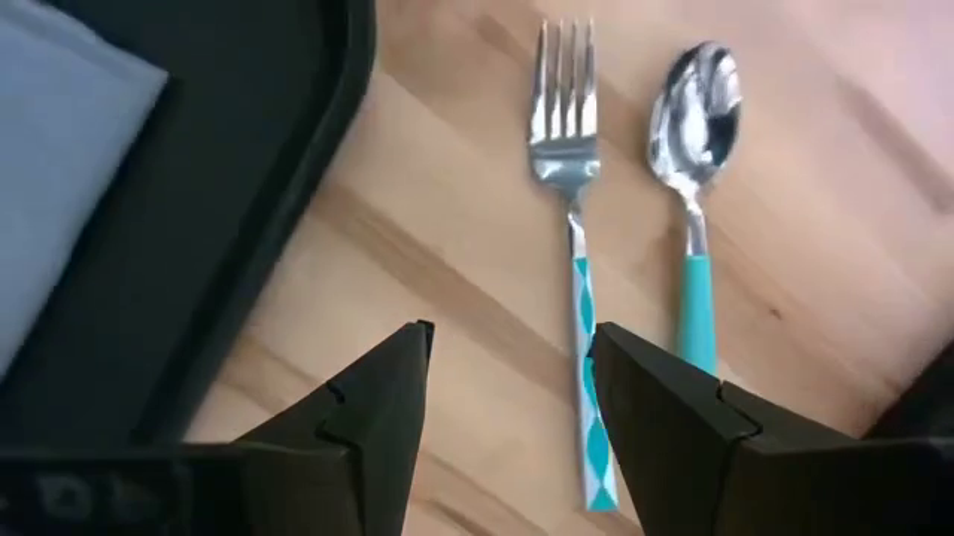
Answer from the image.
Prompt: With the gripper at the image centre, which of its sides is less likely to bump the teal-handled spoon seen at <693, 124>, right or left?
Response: left

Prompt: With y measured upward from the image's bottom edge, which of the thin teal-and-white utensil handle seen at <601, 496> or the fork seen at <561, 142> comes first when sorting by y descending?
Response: the fork

